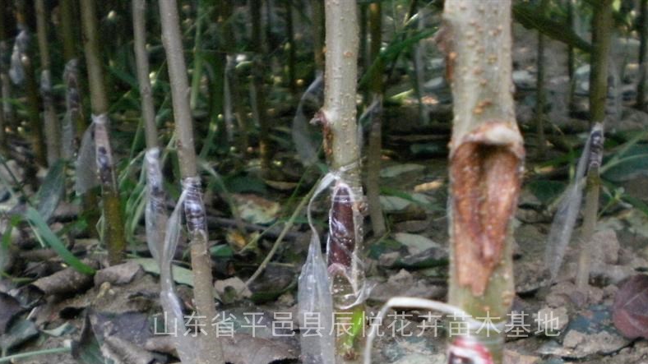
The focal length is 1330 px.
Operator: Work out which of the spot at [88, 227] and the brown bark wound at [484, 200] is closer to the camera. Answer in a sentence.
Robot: Weighing the spot at [88, 227] against the brown bark wound at [484, 200] for camera distance, the nearer is the brown bark wound at [484, 200].
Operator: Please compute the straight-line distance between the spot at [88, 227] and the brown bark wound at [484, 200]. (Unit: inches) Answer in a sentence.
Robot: Measured point to point, the spot at [88, 227] and the brown bark wound at [484, 200] are 17.9 in apart.
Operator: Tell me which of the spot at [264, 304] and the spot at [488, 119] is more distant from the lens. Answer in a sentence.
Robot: Of the spot at [264, 304] and the spot at [488, 119], the one farther from the camera is the spot at [264, 304].
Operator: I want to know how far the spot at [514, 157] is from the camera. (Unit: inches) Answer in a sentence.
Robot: The z-distance from the camera to the spot at [514, 157] is 17.3 in.
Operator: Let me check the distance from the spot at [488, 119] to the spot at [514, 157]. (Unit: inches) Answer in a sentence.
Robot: The Euclidean distance from the spot at [488, 119] to the spot at [514, 157] measures 0.6 in.
